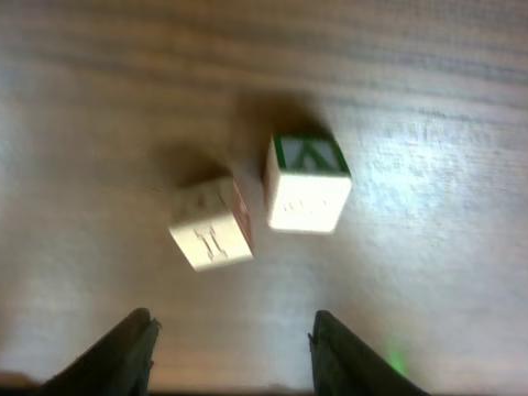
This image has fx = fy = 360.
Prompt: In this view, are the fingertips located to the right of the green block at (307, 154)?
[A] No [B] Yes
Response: A

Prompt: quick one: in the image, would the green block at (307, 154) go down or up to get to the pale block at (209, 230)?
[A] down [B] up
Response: A

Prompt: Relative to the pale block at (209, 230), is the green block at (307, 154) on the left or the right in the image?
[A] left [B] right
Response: B

